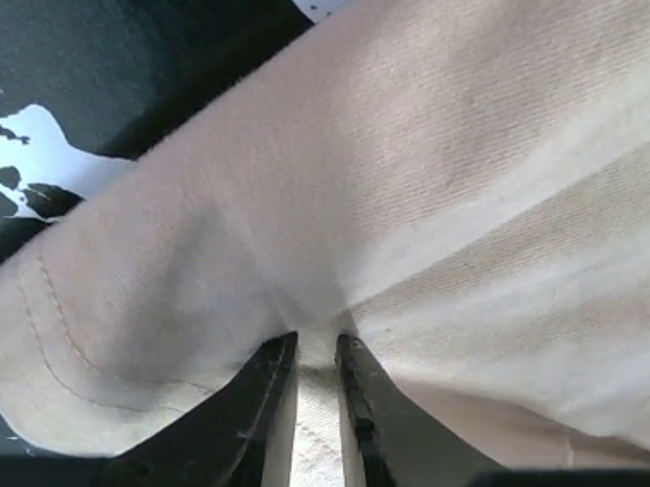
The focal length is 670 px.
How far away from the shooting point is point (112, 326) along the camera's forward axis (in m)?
0.123

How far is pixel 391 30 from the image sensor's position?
95 mm

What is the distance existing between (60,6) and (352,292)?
0.066 m

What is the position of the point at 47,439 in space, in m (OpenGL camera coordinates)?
(-0.060, -0.042, -0.141)

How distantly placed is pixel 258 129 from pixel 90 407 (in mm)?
71

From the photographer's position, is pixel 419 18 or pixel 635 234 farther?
pixel 635 234

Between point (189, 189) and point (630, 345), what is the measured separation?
0.336ft

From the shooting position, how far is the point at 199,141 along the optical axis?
10.7 centimetres

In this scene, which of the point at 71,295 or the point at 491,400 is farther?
the point at 491,400

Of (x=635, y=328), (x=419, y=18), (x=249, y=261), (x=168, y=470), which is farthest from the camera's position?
(x=635, y=328)

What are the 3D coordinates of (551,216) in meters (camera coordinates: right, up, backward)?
(0.040, 0.005, -0.119)

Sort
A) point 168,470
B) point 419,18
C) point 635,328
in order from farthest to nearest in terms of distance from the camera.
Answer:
point 635,328, point 419,18, point 168,470

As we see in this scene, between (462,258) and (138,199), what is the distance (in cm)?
5.8

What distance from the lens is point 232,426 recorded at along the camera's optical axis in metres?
0.090

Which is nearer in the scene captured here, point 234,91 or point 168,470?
point 168,470

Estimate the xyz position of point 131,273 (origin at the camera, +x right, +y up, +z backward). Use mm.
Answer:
(-34, -5, -117)

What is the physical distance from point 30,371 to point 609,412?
13.7 centimetres

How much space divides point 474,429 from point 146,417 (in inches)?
3.17

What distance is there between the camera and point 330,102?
9.9 centimetres

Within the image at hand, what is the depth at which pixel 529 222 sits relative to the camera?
11.9 cm

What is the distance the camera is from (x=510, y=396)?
0.161 m

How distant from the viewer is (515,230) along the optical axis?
0.393 ft

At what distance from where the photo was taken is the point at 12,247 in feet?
0.414
